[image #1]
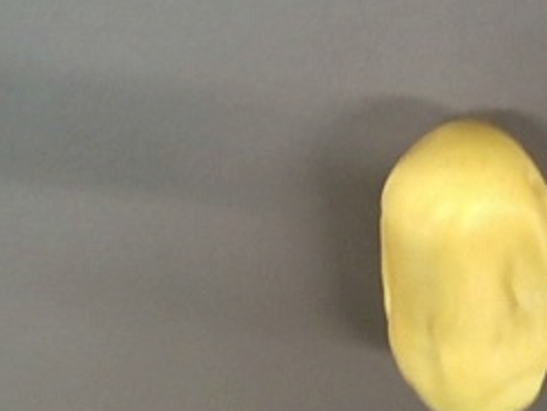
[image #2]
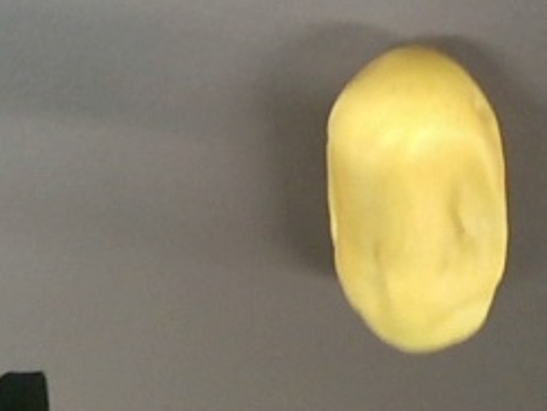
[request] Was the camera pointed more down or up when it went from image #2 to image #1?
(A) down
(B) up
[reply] B
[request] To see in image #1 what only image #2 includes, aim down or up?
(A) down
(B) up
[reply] A
